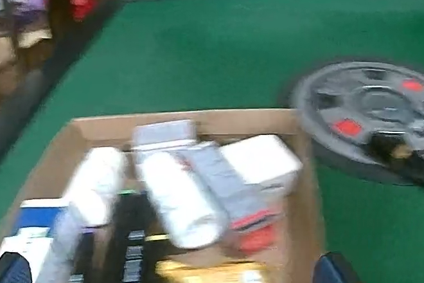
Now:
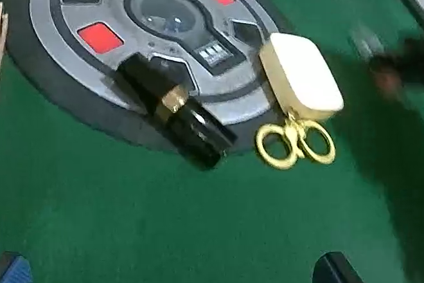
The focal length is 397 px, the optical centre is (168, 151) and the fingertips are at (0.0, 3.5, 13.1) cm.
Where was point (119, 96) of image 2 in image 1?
[367, 158]
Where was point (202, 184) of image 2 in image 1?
out of view
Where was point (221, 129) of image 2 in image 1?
out of view
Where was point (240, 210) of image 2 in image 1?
out of view
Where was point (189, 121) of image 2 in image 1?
[414, 164]
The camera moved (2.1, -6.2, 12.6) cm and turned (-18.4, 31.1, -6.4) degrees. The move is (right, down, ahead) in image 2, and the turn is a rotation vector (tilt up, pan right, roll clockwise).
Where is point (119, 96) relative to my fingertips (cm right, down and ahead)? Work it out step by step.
In image 1: (367, 158)
Lens distortion: too large to triangulate
Depth by eye ≈ 21.4 cm
Right of the camera = (x - centre x) × depth / focal length = (119 - 168) × 21.4 / 397 = -2.6 cm
Down from the camera = (y - centre y) × depth / focal length = (96 - 151) × 21.4 / 397 = -3.0 cm
Offset = (right, down, depth) - fingertips = (-2.6, -3.0, 21.4) - (0.0, 3.5, 13.1) = (-2.6, -6.5, 8.3) cm
Between the fingers? no
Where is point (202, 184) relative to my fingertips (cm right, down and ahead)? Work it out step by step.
In image 1: out of view, so can't triangulate
Depth by eye ≈ 20.1 cm
Right of the camera = (x - centre x) × depth / focal length = (202 - 168) × 20.1 / 397 = 1.7 cm
Down from the camera = (y - centre y) × depth / focal length = (184 - 151) × 20.1 / 397 = 1.7 cm
Offset = (right, down, depth) - fingertips = (1.7, 1.7, 20.1) - (0.0, 3.5, 13.1) = (1.7, -1.8, 7.0) cm
Between the fingers? no
